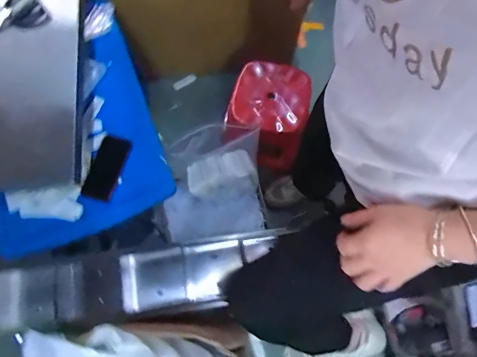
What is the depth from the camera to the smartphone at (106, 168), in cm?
86.0
